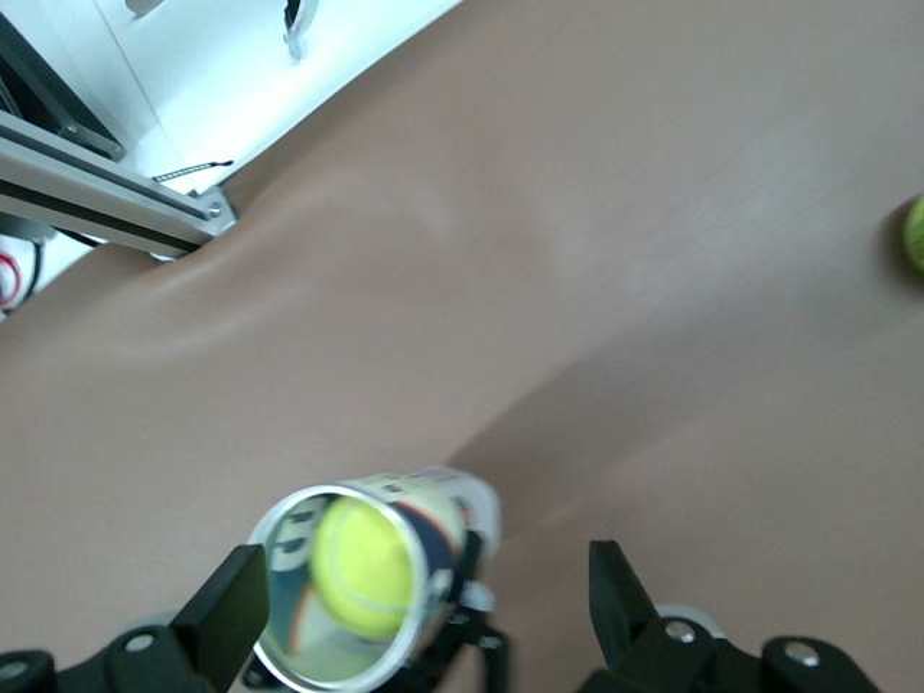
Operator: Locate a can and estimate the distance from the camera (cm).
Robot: [449, 506], 28.0 centimetres
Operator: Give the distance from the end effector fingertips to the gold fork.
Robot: This image doesn't seem to have a gold fork in it.
